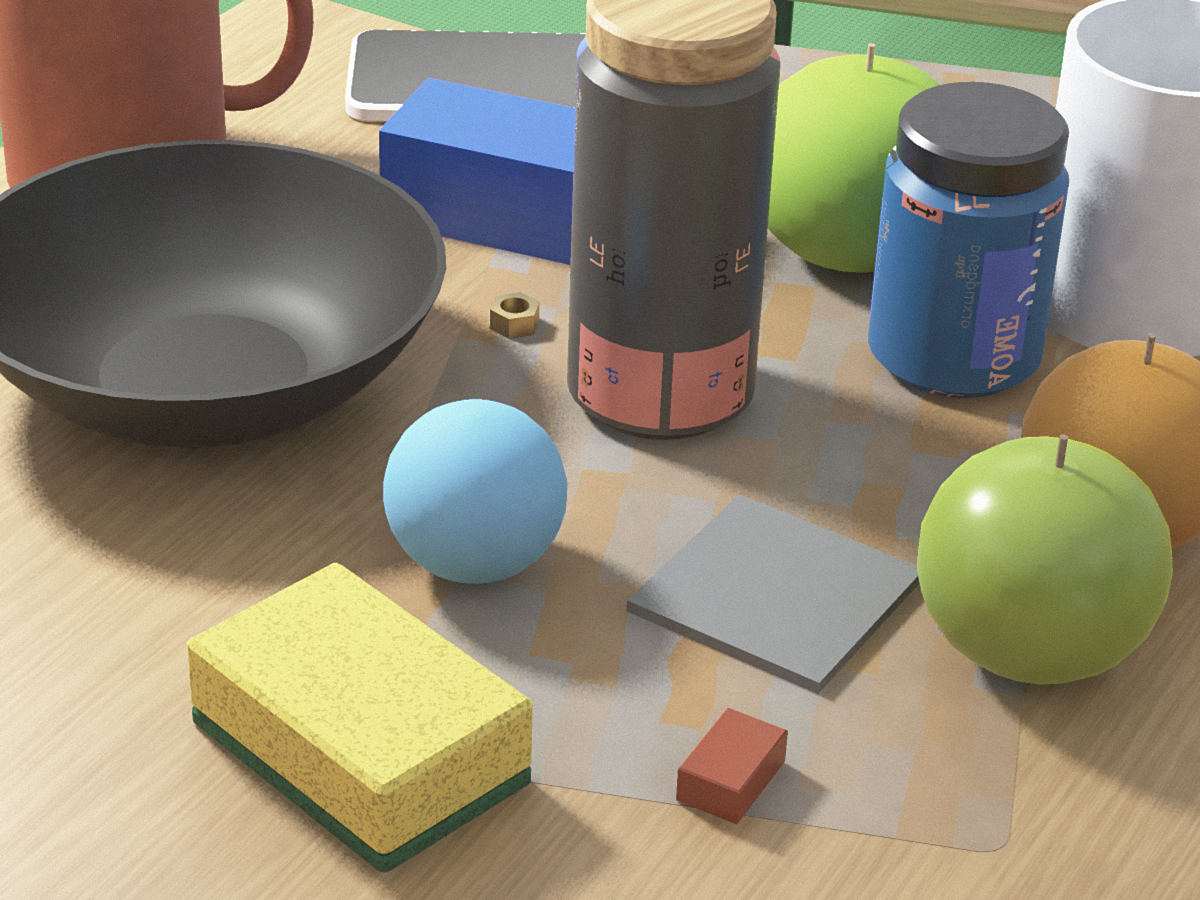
Comparing the point at [988, 307] and the block at [731, 765], the more distant object is the point at [988, 307].
The nut at [514, 315] is at a depth of ninety-four centimetres.
The point at [770, 91] lies at roughly eighty-four centimetres from the camera.
For the jar at [670, 211] versus the point at [233, 80], the deeper object is the point at [233, 80].
